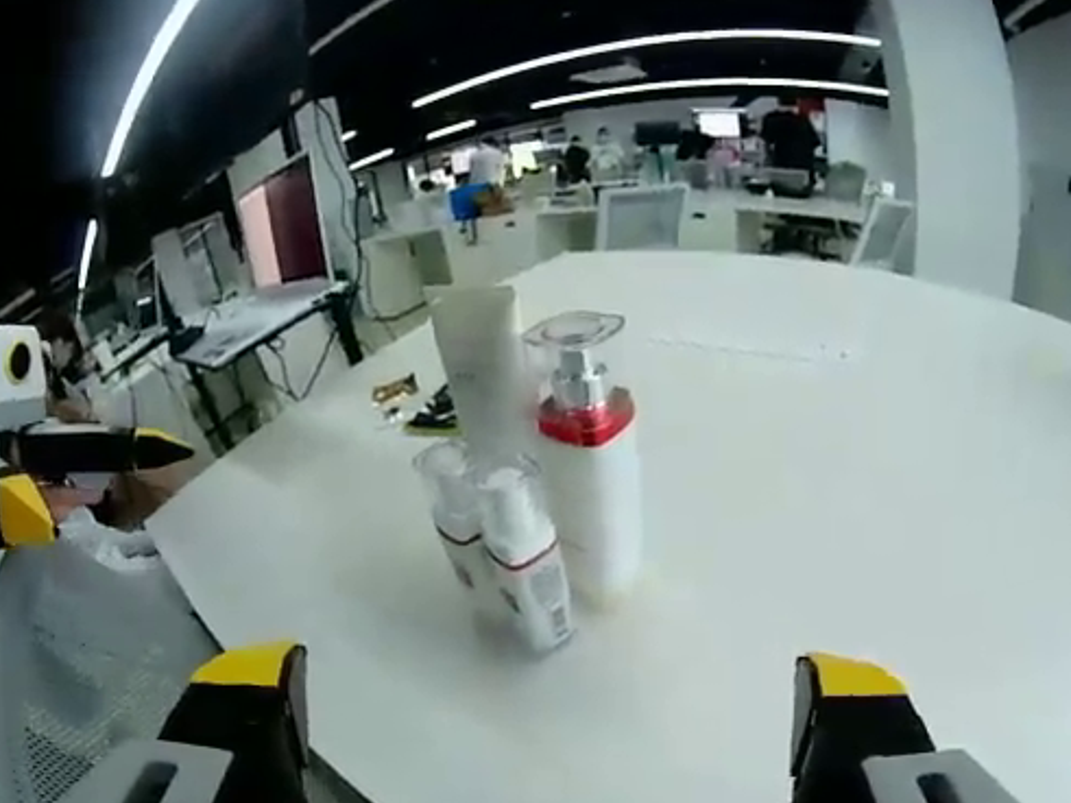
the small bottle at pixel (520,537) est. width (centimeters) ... 3.0
